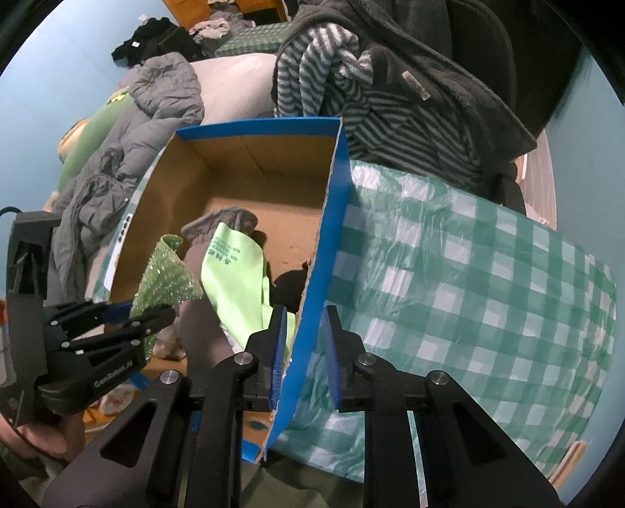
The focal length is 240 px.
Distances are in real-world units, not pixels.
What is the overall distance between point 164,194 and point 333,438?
370 millimetres

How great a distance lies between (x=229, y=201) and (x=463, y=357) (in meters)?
0.37

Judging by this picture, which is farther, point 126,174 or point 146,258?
point 126,174

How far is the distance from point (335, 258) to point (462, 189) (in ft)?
1.29

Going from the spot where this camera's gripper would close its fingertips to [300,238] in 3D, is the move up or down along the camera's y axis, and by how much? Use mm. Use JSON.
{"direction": "up", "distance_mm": 55}

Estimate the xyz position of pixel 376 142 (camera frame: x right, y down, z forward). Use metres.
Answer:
(0.152, -0.227, 0.445)

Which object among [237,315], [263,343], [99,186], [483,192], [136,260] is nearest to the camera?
[263,343]

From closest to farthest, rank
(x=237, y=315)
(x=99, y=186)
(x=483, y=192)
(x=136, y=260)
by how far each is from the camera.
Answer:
(x=237, y=315) → (x=136, y=260) → (x=483, y=192) → (x=99, y=186)

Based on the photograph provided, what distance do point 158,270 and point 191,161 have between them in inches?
8.13

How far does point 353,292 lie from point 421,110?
370 mm

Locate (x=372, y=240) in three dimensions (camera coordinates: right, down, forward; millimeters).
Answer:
(81, -15, 272)

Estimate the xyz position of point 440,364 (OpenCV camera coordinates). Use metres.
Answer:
(0.153, 0.123, 0.215)

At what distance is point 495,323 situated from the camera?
0.680ft

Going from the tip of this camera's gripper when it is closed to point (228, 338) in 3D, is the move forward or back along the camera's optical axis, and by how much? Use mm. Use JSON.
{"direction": "forward", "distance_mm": 79}

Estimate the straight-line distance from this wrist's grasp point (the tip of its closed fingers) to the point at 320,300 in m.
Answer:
0.10

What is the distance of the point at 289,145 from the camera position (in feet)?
0.82

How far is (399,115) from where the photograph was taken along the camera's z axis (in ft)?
1.27

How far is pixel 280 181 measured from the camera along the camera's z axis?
1.058 feet

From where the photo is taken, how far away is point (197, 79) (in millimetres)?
947

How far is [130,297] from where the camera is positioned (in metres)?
0.24

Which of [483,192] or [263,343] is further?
[483,192]

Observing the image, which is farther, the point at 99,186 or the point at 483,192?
the point at 99,186

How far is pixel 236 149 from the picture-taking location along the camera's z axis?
0.926ft

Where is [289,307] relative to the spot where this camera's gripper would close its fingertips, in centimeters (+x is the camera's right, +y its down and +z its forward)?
(-1.5, 1.9, 11.3)

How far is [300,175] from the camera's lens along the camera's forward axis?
12.23 inches

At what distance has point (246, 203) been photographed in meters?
0.33

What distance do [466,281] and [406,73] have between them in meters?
0.34
